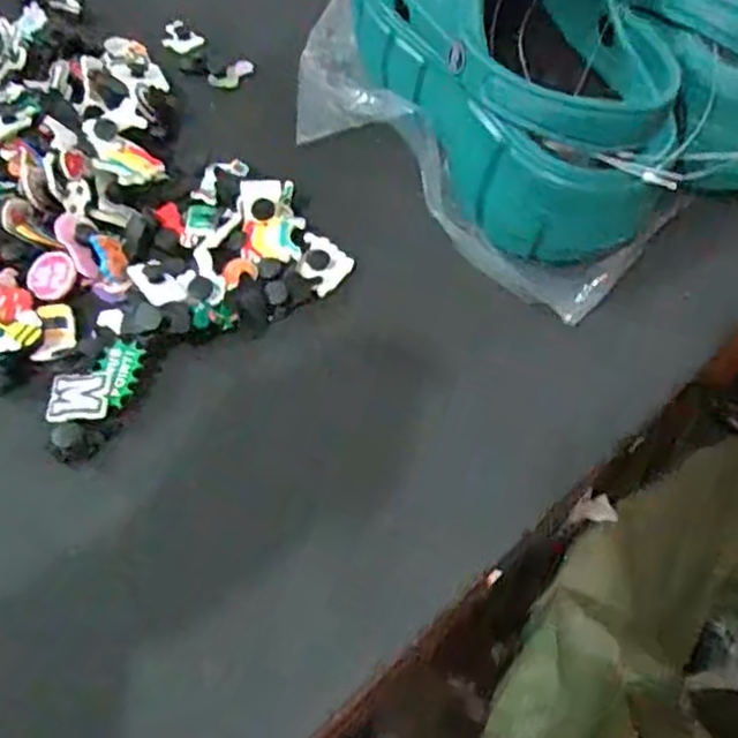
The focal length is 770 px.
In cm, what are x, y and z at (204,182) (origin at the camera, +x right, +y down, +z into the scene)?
(-8.5, -9.7, 39.9)

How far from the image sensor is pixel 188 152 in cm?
42.9

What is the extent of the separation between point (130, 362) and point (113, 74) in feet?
0.601

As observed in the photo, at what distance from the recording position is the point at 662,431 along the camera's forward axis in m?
0.689

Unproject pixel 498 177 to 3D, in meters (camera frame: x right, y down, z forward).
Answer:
(0.062, -0.092, 0.367)

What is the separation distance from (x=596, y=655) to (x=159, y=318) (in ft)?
1.336

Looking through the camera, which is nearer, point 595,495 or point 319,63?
point 319,63

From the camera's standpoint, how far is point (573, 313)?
0.365 m

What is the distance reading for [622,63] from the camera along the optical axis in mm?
379

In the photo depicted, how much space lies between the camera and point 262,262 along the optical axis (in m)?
0.371

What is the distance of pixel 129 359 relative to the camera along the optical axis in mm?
337

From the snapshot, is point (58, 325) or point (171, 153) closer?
point (58, 325)

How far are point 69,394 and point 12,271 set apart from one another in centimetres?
7.8

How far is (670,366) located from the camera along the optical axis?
690 mm

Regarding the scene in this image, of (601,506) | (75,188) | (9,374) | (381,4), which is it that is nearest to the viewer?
(9,374)

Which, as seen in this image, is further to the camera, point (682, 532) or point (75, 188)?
point (682, 532)

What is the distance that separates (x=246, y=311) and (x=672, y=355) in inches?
18.57

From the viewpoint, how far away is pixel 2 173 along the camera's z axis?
0.393 meters

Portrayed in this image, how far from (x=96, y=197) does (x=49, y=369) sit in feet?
0.307

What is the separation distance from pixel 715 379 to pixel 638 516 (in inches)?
5.52

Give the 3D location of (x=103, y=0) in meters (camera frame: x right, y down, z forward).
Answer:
(-0.166, -0.231, 0.481)

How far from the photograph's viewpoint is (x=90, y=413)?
1.056 ft

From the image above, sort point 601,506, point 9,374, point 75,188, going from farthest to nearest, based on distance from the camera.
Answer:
1. point 601,506
2. point 75,188
3. point 9,374
